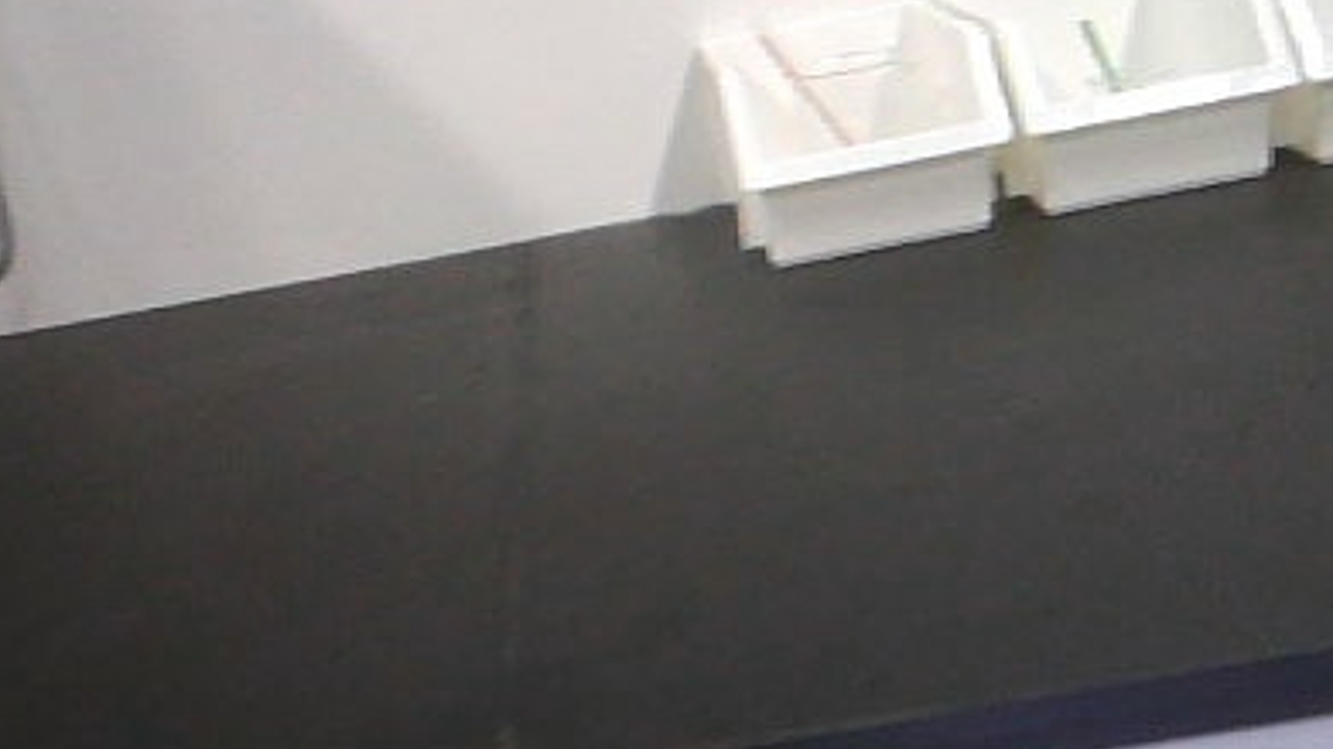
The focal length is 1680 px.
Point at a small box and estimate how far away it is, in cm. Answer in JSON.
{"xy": [914, 107], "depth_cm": 107.3}
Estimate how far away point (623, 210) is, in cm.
118.6
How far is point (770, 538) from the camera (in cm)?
63.8
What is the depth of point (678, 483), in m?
0.70
